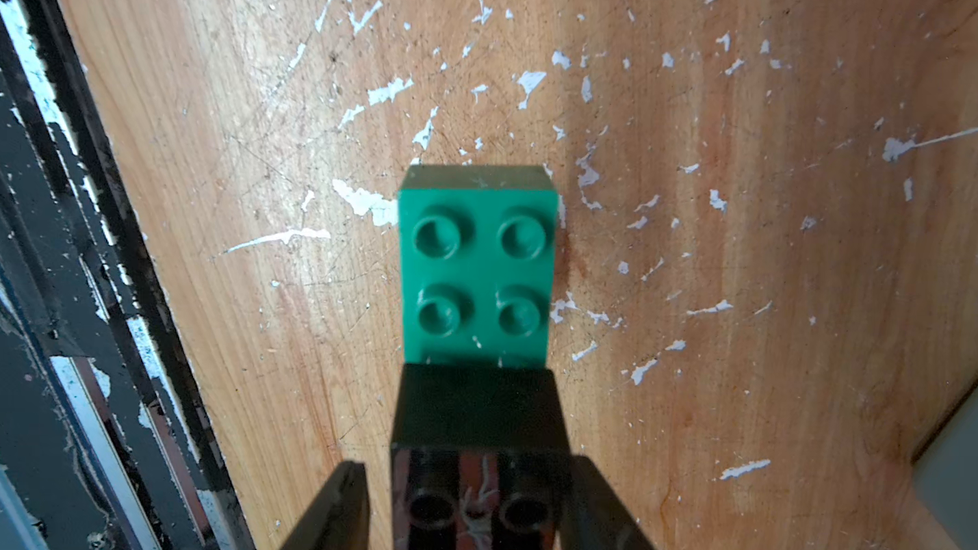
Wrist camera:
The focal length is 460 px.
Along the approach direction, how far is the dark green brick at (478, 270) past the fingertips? 2.0 centimeters
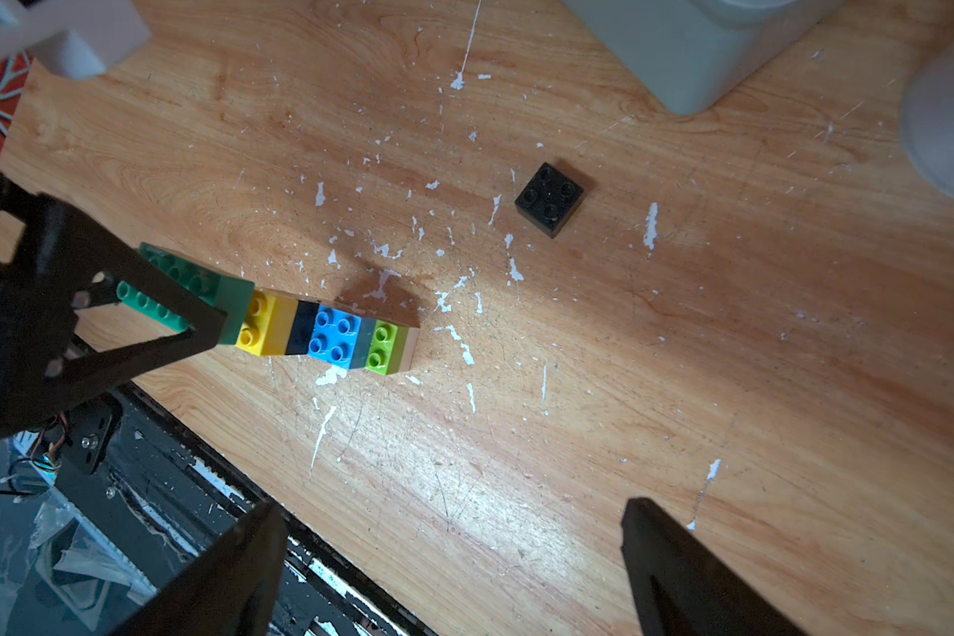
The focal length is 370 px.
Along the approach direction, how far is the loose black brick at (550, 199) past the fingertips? 17.9 centimeters
